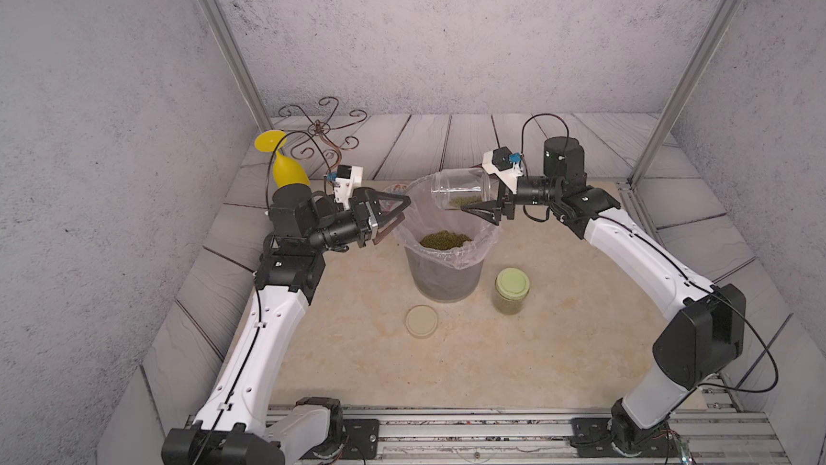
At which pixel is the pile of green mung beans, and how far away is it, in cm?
(444, 240), 99.8 cm
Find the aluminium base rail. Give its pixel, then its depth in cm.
(707, 434), 75.9 cm
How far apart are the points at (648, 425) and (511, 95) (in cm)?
82.8
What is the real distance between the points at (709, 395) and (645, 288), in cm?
53.6
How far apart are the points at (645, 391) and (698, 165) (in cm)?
66.4
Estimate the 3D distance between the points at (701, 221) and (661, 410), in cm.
59.2
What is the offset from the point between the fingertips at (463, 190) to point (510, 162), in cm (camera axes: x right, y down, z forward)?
7.6, -4.4, -10.4
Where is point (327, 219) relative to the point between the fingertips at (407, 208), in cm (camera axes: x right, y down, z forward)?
-12.7, 1.9, -6.3
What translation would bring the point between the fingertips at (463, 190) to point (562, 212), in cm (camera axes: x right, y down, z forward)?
16.1, 4.2, -11.7
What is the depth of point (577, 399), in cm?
80.0
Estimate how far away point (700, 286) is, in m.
0.47
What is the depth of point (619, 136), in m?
1.14
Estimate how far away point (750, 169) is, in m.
0.81
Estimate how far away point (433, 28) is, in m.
0.90
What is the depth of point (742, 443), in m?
0.74
